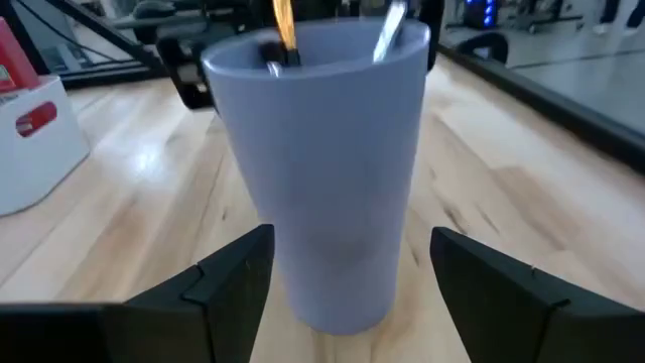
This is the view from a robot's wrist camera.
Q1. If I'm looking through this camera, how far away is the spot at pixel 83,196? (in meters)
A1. around 0.296 m

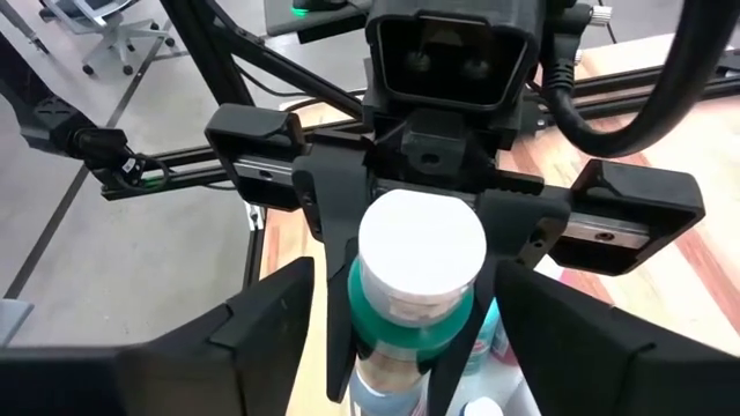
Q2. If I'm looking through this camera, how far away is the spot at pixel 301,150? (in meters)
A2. around 0.154 m

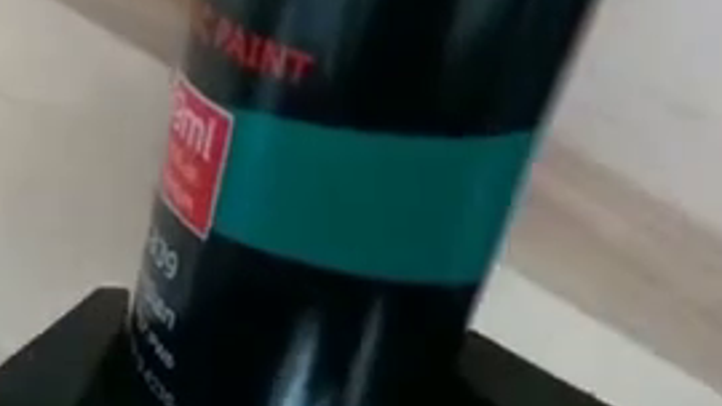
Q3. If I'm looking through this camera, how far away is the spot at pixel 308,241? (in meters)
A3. around 0.074 m

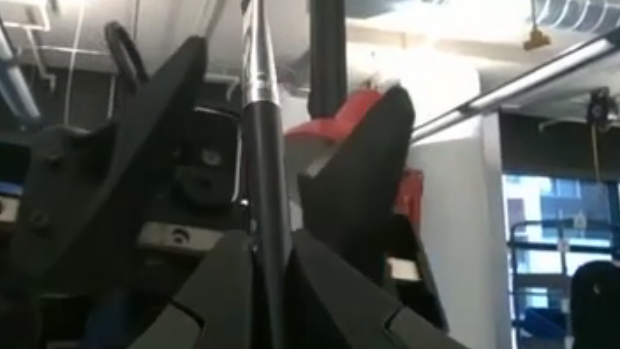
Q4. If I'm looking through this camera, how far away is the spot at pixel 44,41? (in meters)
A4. around 3.989 m

